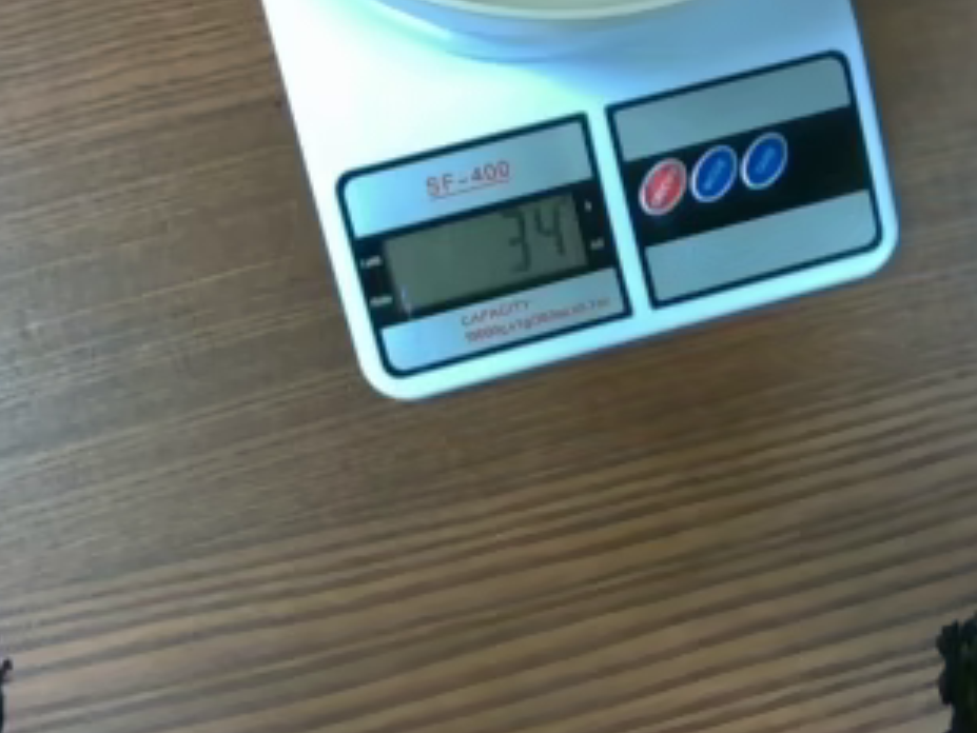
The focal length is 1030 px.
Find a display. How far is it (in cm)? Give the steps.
Position in the image: (507, 248)
Edge pixels: (393, 278), (577, 229)
Size in pixels = sqrt((577 - 393)**2 + (278 - 229)**2) = 190 px
True size ~ 5.0 cm
Depth = focal length * true size / size in pixels = 1030 * 5.0 / 190 = 27.1 cm
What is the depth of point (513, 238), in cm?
27.1
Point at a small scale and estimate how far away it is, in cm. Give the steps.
Position in the image: (605, 194)
Edge pixels: (308, 162), (855, 19)
Size in pixels = sqrt((855 - 308)**2 + (162 - 19)**2) = 565 px
True size ~ 15.1 cm
Depth = focal length * true size / size in pixels = 1030 * 15.1 / 565 = 27.5 cm
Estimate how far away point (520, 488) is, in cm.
28.9
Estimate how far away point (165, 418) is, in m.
0.281
